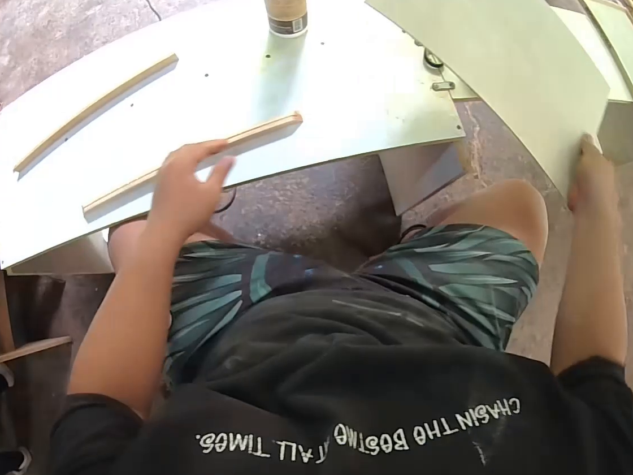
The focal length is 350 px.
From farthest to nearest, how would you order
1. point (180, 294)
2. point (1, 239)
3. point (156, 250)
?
point (1, 239)
point (180, 294)
point (156, 250)

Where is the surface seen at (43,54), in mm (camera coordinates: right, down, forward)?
(-1200, -908, 1071)

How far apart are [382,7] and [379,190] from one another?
2.360 ft

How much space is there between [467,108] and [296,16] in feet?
2.630

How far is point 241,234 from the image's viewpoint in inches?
40.80

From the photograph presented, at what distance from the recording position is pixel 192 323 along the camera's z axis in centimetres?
43.9

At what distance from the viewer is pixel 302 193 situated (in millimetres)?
1040

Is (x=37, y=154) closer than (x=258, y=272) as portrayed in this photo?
No

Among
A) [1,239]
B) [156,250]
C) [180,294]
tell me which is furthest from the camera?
[1,239]

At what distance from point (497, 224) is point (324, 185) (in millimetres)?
624

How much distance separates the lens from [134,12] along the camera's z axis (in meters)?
1.107

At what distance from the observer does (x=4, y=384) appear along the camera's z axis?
963mm

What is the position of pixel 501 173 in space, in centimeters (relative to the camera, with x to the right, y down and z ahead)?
(63.2, -23.2, 105.6)

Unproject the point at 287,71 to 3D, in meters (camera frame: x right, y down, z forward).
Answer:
(-0.042, -0.283, 0.545)

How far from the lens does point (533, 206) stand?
48.6 cm

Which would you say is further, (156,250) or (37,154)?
(37,154)

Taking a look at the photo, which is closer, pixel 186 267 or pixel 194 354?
pixel 194 354

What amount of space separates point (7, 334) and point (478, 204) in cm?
125.7

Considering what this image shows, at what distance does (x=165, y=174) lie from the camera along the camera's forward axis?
39.3 cm

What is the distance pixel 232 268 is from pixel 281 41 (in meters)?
0.402

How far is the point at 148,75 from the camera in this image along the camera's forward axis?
1.764 feet

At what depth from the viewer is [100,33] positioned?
109.3cm

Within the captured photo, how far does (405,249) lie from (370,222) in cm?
53.4
